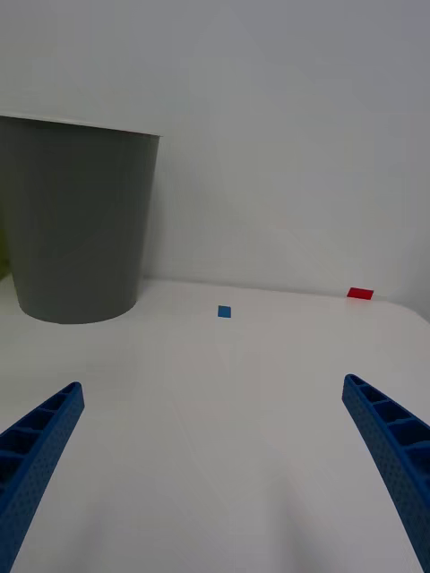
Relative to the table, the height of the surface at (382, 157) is 9 inches.
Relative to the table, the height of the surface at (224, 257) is 2 inches.
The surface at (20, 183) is 6 inches above the table.
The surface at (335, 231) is 5 inches above the table.
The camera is 9 inches above the table.
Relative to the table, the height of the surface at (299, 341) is 0 inches.
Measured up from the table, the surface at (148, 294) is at 0 inches.
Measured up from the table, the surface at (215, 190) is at 6 inches.
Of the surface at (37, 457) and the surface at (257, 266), the surface at (37, 457) is higher.
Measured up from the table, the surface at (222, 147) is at 9 inches.
